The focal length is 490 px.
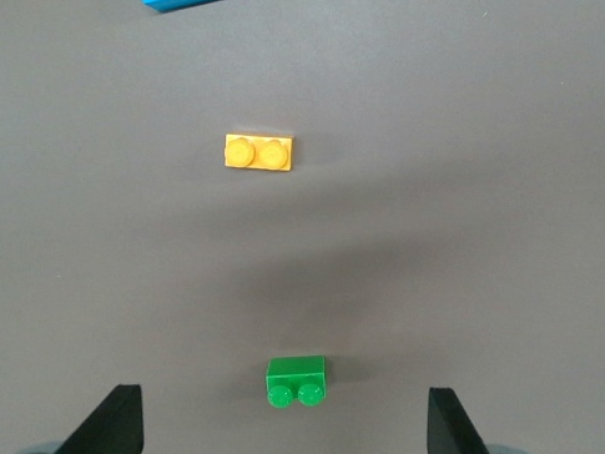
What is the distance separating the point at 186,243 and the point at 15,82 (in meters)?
0.232

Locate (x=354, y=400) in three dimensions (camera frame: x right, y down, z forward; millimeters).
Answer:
(62, 204, 570)

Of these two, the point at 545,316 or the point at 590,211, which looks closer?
the point at 590,211

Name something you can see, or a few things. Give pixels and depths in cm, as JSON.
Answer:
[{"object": "yellow block", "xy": [261, 151], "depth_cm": 46.0}, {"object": "green two-stud brick", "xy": [296, 382], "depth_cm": 51.9}]

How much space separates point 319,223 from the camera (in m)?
0.514

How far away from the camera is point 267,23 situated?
46.3 cm

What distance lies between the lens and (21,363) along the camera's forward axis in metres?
0.568

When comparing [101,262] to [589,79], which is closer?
[589,79]

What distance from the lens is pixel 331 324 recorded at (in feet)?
1.785

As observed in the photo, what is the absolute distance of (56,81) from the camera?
0.483 meters

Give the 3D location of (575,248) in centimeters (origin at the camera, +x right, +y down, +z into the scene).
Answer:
(29.7, 2.4, 51.3)

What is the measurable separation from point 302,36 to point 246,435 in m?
0.458

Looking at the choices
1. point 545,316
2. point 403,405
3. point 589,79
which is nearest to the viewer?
point 589,79

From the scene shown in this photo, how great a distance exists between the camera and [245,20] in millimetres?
463

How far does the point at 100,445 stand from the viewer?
12.4cm

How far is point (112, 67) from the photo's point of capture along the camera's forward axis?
1.569ft

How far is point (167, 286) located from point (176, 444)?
206 millimetres

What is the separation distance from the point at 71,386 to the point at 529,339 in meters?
0.532
